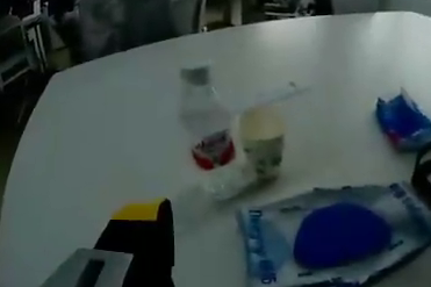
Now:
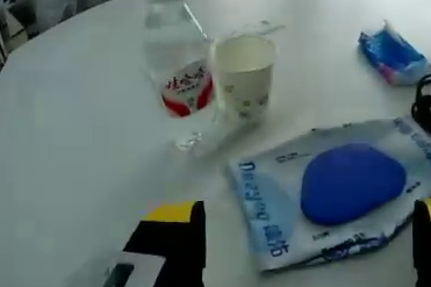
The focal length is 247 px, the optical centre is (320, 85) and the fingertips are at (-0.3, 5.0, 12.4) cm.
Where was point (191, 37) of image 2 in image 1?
[217, 109]
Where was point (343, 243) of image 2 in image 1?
[322, 282]
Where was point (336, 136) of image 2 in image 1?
[334, 196]
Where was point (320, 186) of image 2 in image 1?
[312, 236]
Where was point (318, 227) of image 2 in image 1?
[304, 267]
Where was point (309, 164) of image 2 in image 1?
[306, 217]
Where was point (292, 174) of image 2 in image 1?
[291, 224]
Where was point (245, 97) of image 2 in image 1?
[261, 157]
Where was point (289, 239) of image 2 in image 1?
[279, 273]
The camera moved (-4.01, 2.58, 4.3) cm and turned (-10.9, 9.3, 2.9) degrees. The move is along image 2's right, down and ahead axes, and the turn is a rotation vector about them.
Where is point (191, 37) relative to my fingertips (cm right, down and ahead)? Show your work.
Same point in image 1: (217, 109)
Lens distortion: too large to triangulate
Depth ≈ 15.6 cm
Right of the camera ≈ -9.2 cm
Down from the camera ≈ -3.4 cm
Offset = (right, down, depth) - fingertips = (-9.2, -3.4, 15.6) - (-0.3, 5.0, 12.4) = (-8.9, -8.4, 3.2) cm
Between the fingers? no
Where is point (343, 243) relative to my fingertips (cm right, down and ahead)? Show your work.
Same point in image 1: (322, 282)
Lens distortion: large, but it mostly cancels out here
With the camera's turn undone = (322, 282) rotated by (10.9, -9.3, -2.9) degrees = (291, 216)
Disparity in x = 291 - 343 = -52 px
Pixels from centre = 291 - 320 = -29 px
Depth = (focal length * move right - pixels from centre * move ahead) / disparity = (247 * (-4.01) - (-29) * 4.3) / (-52) = (-990.47 - (-124.7)) / (-52) = -865.77 / (-52) = 16.6 cm
Right of the camera ≈ 1.8 cm
Down from the camera ≈ 12.5 cm
Offset = (right, down, depth) - fingertips = (1.8, 12.5, 16.6) - (-0.3, 5.0, 12.4) = (2.1, 7.5, 4.2) cm
Between the fingers? no
